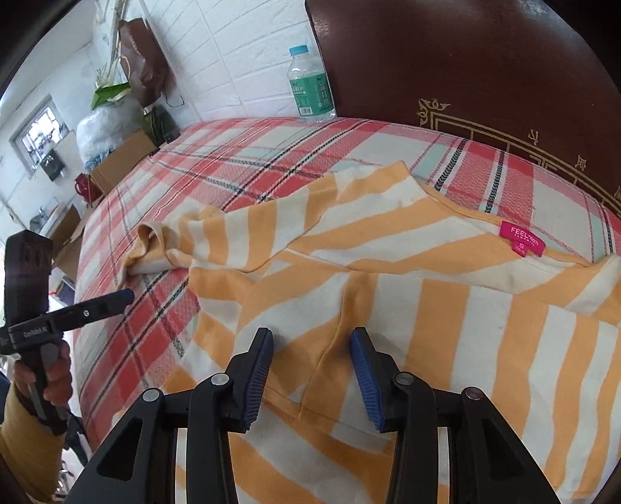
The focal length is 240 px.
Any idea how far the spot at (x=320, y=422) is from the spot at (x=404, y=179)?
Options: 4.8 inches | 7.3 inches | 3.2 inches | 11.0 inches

7.3 inches

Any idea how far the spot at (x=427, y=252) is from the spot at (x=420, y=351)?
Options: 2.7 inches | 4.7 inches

2.7 inches

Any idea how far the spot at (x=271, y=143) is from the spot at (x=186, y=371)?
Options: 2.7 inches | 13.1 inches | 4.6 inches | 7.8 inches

13.1 inches

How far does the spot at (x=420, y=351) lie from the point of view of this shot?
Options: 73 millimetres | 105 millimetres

105 millimetres

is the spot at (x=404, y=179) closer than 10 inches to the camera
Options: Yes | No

Yes

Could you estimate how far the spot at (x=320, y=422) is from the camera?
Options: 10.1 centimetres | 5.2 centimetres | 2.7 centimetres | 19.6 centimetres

10.1 centimetres

